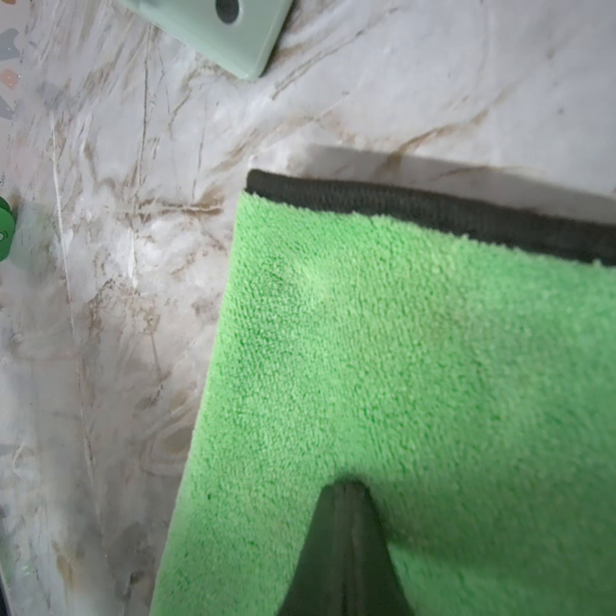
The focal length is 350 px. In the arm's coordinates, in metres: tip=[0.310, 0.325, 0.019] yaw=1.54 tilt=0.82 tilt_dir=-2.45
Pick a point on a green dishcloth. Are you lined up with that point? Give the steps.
Green dishcloth: pixel (571, 418)
Going straight down, the gripper lands at: (357, 496)
Gap right in the image ≈ 0.053 m
Gap up in the image ≈ 0.027 m
Image right, in the arm's axes = (cos(yaw), sin(yaw)) = (cos(1.54), sin(1.54)) = (0.031, 1.000)
Image up, in the arm's axes = (-sin(yaw), cos(yaw)) = (-1.000, 0.031)
Move = gap right × image right + gap up × image up = 0.053 × (0.031, 1.000) + 0.027 × (-1.000, 0.031) = (-0.025, 0.054) m
Target = tip + move = (0.310, 0.325) + (-0.025, 0.054) = (0.285, 0.379) m
Length of the move = √((-0.025)² + 0.054²) = 0.060 m
Lined up (within 0.02 m)? 0.060 ≥ 0.02, so no
